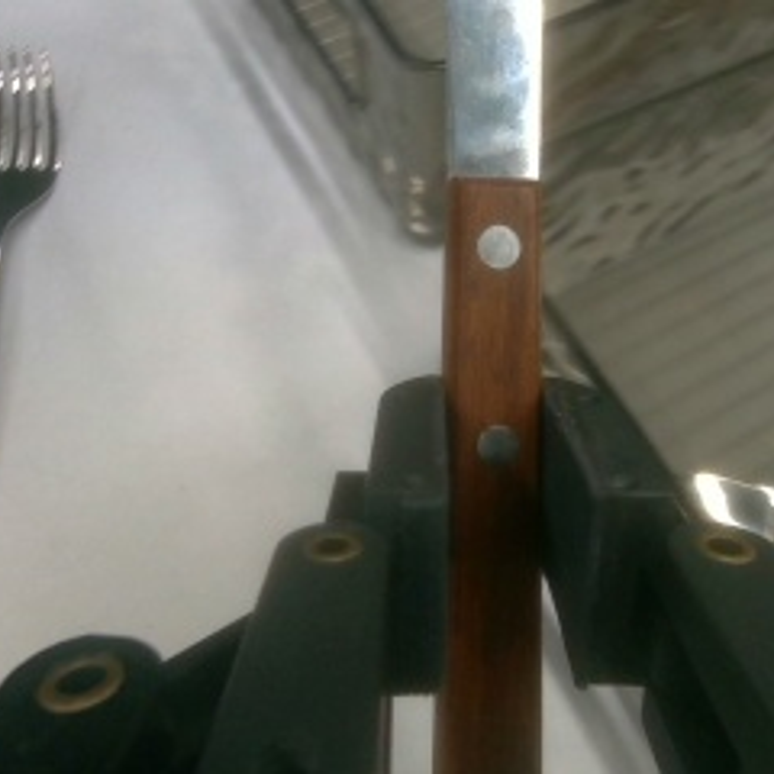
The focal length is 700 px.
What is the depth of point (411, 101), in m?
0.176
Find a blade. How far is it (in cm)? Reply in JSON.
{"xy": [478, 59], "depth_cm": 9.5}
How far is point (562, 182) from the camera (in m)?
0.175
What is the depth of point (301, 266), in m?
0.232
